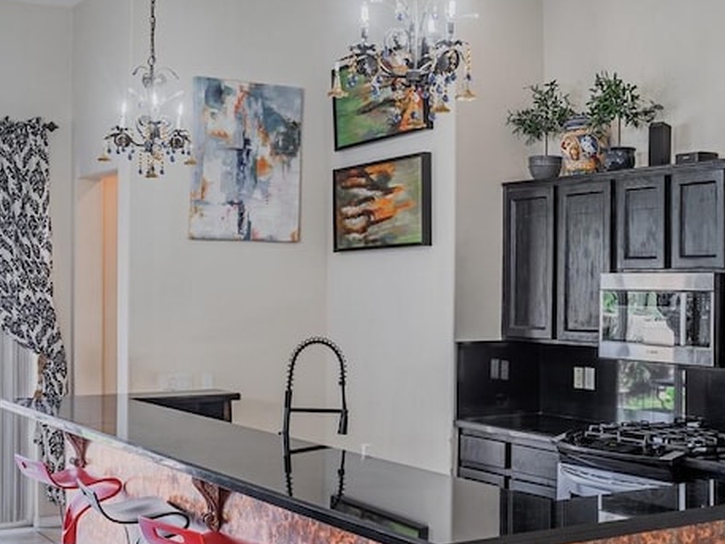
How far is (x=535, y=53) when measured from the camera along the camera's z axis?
6055 millimetres

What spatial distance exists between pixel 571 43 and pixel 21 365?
3.86 metres

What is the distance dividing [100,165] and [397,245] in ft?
6.37

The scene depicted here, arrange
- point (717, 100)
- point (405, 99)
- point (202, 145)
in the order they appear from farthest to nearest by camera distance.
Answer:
point (202, 145) > point (717, 100) > point (405, 99)

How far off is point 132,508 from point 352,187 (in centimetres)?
302

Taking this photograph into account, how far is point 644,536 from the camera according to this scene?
2931mm

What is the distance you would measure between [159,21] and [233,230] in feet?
4.08

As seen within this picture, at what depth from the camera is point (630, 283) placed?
510cm

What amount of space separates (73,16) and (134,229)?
1.79 metres

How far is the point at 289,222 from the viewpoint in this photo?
6.82 meters

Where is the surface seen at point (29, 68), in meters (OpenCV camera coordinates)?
(-2.08, -1.27, 7.25)

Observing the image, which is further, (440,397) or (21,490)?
(21,490)

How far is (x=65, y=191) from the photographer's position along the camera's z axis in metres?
7.32

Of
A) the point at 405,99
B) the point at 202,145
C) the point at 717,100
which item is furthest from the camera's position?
the point at 202,145

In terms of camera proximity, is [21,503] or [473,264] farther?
[21,503]

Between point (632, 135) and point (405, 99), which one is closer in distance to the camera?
point (405, 99)

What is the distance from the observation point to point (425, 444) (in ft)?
19.7

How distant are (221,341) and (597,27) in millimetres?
2724

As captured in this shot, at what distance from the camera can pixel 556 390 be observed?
6023mm

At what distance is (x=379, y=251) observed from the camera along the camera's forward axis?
644 centimetres

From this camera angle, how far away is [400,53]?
11.6 ft

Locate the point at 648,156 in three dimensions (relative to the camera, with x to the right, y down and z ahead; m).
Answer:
(1.34, -0.54, 5.41)

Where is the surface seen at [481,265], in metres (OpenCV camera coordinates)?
(0.61, -0.03, 5.90)
